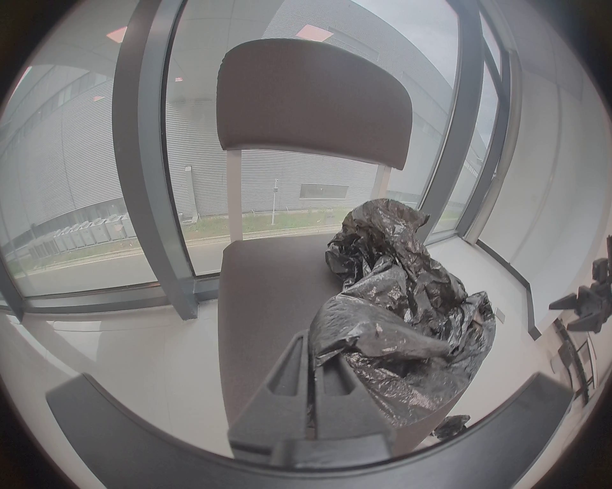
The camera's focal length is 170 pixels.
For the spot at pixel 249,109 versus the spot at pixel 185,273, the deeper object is the spot at pixel 185,273.
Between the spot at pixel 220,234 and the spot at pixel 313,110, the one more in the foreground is the spot at pixel 313,110.
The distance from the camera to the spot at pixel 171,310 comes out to 0.49 metres.
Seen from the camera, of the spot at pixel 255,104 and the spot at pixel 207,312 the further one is the spot at pixel 207,312.
